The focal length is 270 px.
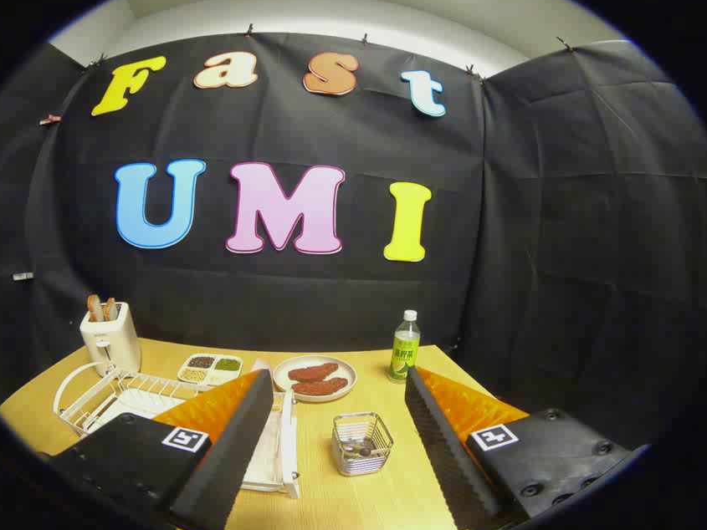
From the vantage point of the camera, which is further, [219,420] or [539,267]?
[539,267]

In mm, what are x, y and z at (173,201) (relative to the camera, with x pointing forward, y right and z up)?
(652, -520, 210)

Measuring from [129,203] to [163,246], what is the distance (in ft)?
0.667

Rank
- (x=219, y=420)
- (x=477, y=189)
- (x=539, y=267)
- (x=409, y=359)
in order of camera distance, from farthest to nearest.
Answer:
(x=477, y=189) → (x=539, y=267) → (x=409, y=359) → (x=219, y=420)

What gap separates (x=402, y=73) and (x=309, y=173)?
0.652 metres

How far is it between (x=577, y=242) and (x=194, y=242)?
1.165 m

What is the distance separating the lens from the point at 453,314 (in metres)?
1.006

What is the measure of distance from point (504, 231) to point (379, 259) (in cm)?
50.2

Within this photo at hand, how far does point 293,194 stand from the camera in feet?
2.489

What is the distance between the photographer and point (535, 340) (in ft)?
2.478

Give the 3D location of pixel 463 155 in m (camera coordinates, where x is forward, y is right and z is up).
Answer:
(0.930, 0.431, 0.489)

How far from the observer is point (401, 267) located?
2.951 feet

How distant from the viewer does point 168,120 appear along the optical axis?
59.8 cm

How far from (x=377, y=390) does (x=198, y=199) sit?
2.457ft

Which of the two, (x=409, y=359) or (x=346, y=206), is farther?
(x=346, y=206)

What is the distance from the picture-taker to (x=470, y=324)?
1021 mm

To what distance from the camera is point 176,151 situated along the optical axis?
24.72 inches

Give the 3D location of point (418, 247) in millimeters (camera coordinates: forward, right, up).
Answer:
(912, 222, 66)

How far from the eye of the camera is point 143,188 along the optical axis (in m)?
0.612

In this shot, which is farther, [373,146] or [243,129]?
[373,146]

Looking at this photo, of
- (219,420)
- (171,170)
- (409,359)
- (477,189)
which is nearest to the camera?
(219,420)

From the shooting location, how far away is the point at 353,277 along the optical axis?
0.852 m

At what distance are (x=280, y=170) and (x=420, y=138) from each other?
1.691ft
